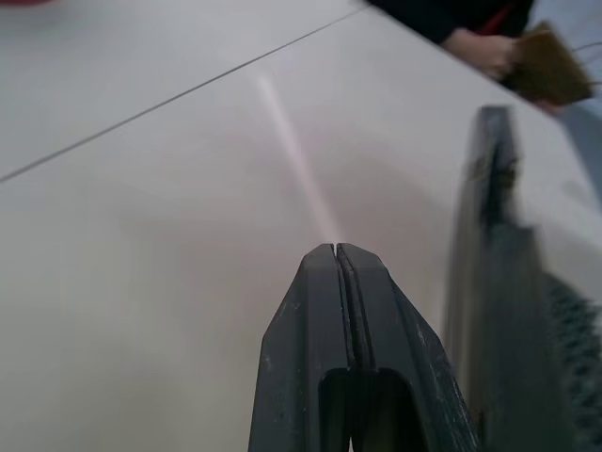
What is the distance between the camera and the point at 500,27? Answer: 84.9 cm
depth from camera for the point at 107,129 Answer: 17.7 cm
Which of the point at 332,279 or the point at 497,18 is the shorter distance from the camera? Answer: The point at 332,279
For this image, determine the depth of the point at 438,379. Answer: 5.8 cm
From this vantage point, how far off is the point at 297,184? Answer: 20.2 cm
